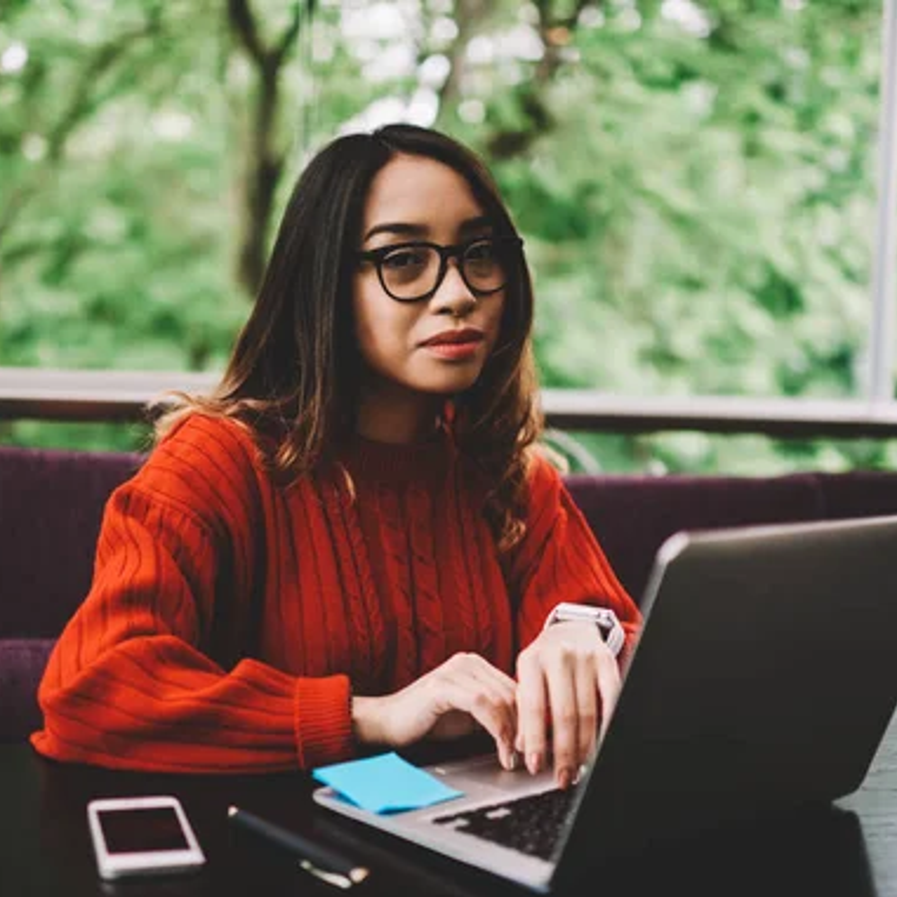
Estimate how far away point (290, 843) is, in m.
0.848
